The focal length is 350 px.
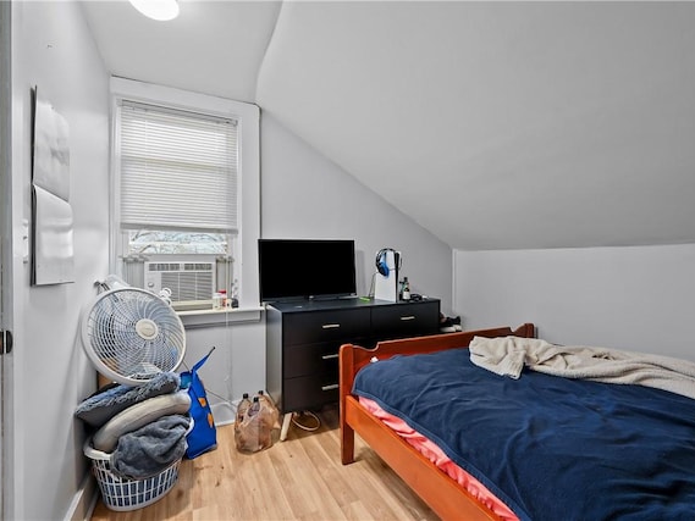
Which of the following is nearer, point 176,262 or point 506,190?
point 506,190

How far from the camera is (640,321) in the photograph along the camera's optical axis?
200 cm

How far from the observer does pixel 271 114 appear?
105 inches

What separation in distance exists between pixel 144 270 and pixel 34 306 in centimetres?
130

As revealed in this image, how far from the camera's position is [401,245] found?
3173mm

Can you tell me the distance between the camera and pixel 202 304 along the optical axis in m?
2.56

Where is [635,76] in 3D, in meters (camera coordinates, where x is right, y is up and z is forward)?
(1.00, 0.64, 1.17)

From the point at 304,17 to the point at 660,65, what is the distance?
4.72ft

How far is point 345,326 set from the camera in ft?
7.88

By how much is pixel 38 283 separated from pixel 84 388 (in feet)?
3.10

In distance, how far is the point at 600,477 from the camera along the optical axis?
868 millimetres

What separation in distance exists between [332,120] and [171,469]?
2.19 metres

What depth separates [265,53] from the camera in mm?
2081

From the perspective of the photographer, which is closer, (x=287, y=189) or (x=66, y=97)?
(x=66, y=97)

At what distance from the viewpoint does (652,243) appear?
1.93m

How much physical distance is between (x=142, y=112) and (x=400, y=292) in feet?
7.63

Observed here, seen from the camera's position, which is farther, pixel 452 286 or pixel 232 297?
pixel 452 286

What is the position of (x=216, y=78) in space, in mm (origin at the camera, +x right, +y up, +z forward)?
(-853, 1195, 2338)

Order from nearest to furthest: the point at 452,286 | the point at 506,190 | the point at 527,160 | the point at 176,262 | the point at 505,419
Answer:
the point at 505,419, the point at 527,160, the point at 506,190, the point at 176,262, the point at 452,286

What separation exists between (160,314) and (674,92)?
2.34 meters

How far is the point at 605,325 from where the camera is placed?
86.0 inches

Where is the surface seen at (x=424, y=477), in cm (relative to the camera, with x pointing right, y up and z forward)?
(30, -84, 134)

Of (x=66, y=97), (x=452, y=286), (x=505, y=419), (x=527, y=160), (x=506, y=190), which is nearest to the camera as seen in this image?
(x=505, y=419)
